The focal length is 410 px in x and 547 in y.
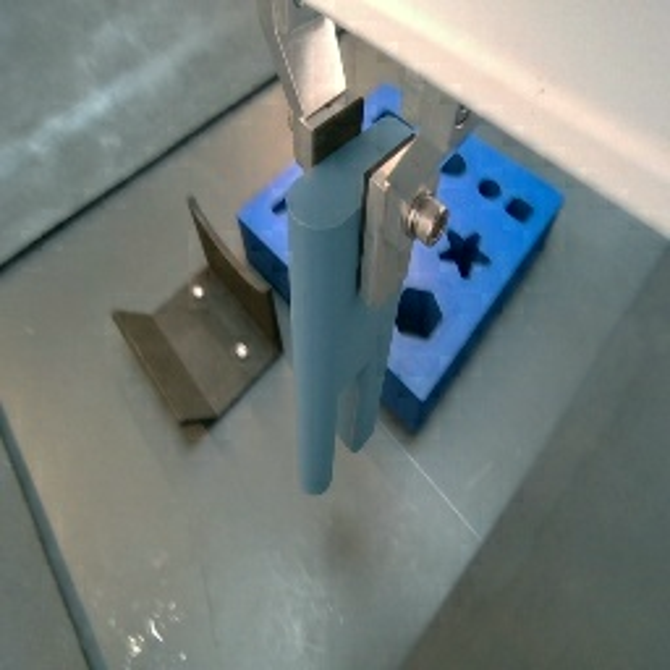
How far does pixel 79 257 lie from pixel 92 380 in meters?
0.135

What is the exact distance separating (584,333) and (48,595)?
1.566 ft

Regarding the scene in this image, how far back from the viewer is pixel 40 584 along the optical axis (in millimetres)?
296

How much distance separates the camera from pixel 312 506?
1.079ft

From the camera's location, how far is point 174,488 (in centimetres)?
34.0

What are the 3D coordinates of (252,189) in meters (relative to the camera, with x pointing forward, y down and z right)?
(0.495, -0.134, -0.090)

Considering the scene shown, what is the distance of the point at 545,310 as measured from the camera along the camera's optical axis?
0.398m

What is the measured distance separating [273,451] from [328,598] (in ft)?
0.324

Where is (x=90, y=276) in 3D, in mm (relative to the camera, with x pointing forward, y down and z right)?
(448, -51, -261)

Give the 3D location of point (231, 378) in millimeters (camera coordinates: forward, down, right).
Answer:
(376, 28, -88)

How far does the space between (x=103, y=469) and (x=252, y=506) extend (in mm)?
135

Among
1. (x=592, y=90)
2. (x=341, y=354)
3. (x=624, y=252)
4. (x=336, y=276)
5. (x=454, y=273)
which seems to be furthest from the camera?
(x=624, y=252)

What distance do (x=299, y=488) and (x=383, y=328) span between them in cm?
18.7

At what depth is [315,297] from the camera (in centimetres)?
13.5

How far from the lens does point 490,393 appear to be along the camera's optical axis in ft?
1.190

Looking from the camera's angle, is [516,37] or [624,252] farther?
[624,252]

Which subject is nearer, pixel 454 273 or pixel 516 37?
pixel 516 37

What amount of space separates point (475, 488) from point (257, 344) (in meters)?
0.213

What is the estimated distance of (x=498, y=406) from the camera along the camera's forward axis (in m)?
0.357

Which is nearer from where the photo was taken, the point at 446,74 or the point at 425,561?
the point at 446,74

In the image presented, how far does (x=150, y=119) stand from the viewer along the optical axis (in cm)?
51.8

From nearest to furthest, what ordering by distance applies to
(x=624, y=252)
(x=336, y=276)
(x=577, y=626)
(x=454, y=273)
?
(x=336, y=276) < (x=577, y=626) < (x=454, y=273) < (x=624, y=252)

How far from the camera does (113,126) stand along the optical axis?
1.641ft
